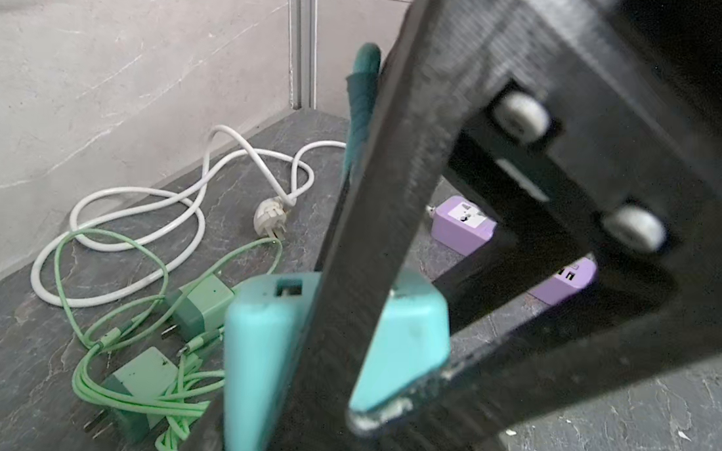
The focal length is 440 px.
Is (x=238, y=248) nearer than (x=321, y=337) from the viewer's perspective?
No

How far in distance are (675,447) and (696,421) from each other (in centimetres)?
3.4

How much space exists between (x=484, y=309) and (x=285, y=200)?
0.387 metres

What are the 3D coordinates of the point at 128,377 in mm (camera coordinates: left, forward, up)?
(162, 313, -97)

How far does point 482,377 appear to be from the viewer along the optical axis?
70 millimetres

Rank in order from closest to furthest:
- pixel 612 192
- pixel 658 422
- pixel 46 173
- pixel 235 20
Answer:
pixel 612 192 < pixel 658 422 < pixel 46 173 < pixel 235 20

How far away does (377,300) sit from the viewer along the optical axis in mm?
66

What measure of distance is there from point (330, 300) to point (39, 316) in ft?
1.372

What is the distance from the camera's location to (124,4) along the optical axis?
0.451 m

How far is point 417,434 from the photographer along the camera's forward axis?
2.81 inches

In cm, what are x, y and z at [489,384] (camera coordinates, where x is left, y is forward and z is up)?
(-1.9, 6.9, -2.2)

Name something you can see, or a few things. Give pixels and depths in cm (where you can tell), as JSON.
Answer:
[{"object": "block", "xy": [260, 333], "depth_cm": 7.7}, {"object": "white cable", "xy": [151, 201]}]

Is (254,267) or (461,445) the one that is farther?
(254,267)

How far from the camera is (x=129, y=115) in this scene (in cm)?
50.3

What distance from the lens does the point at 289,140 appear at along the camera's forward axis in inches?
25.76

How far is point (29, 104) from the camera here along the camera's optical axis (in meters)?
0.405

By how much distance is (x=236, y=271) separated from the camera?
43.7 cm
